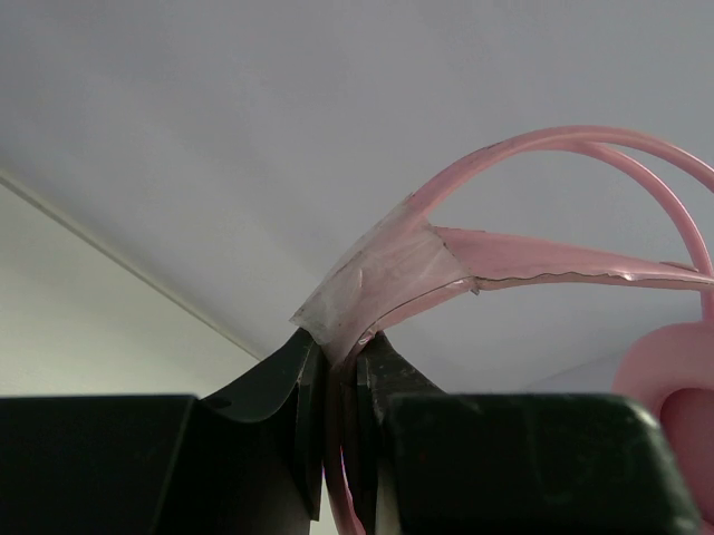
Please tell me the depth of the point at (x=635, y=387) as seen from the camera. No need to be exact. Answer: About 7 in.
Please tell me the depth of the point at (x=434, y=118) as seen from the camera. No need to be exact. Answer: About 22 in.
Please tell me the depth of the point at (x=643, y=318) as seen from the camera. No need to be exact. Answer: About 33 in.
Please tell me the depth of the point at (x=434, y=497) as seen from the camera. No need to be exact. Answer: About 1 in.
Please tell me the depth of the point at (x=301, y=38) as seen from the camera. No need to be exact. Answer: About 19 in.
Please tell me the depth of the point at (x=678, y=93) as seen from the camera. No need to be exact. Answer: About 21 in.
